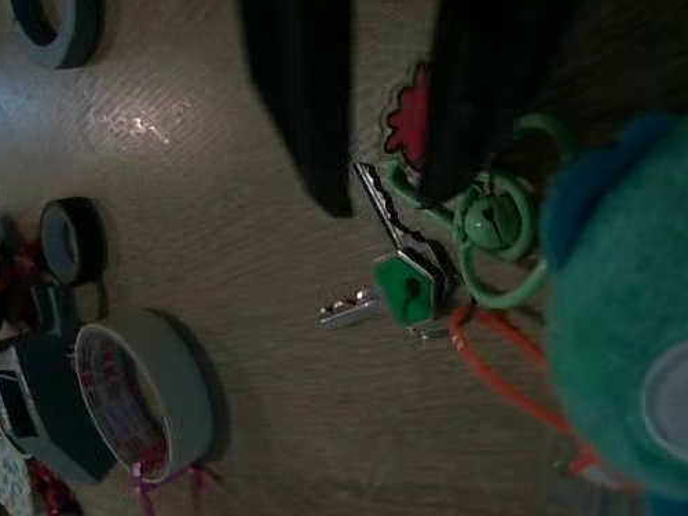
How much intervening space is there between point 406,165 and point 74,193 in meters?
0.20

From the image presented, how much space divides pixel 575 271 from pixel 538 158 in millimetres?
45

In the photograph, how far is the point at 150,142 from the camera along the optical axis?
0.23 metres

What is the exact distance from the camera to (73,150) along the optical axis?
270 millimetres

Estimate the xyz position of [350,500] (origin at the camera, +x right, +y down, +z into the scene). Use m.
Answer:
(0.002, 0.090, 0.205)

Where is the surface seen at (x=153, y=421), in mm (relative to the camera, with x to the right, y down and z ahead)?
(-102, 88, 295)

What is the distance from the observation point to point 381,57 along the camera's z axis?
5.72 inches

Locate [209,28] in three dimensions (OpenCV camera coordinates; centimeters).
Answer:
(-4.4, -7.6, 18.5)

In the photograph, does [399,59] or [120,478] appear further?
[120,478]

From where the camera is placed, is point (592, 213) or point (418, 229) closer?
point (592, 213)

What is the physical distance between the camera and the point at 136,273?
0.26 metres

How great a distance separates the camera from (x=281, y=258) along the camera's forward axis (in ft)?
0.63

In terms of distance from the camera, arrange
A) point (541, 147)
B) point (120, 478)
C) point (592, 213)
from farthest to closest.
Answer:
point (120, 478)
point (541, 147)
point (592, 213)

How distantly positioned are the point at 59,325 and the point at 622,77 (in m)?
0.28

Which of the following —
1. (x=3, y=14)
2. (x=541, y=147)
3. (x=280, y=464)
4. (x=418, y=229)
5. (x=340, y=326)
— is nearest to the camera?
(x=541, y=147)

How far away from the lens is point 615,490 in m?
0.13

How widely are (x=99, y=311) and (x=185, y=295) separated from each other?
89mm

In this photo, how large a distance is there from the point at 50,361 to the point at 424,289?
0.23m

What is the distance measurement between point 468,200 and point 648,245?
0.06 meters

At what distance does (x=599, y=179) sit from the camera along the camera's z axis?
3.28 inches

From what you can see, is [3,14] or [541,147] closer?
[541,147]

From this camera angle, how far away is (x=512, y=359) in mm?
144

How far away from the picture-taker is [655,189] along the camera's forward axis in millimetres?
78
